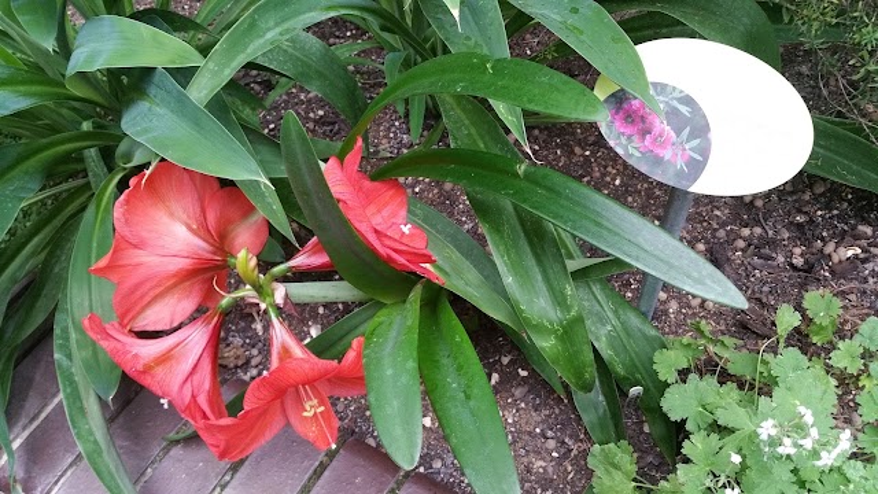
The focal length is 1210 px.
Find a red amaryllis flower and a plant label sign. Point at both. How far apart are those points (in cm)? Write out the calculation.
Red amaryllis flower: at (174, 244), depth ~ 102.7 cm
Plant label sign: at (709, 121), depth ~ 97.5 cm
Offset in the image plane ~ 45.5 cm
Depth offset = 102.7 - 97.5 = 5.2 cm
Distance = sqrt(offset in the image plane**2 + depth offset**2) = sqrt(45.5**2 + 5.2**2) = 45.8 cm
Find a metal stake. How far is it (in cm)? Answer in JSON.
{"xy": [672, 228], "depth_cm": 110.0}
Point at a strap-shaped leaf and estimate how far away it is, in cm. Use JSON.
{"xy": [574, 216], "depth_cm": 103.5}
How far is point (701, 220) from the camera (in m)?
1.39
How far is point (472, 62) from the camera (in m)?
1.05
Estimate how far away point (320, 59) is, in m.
1.25
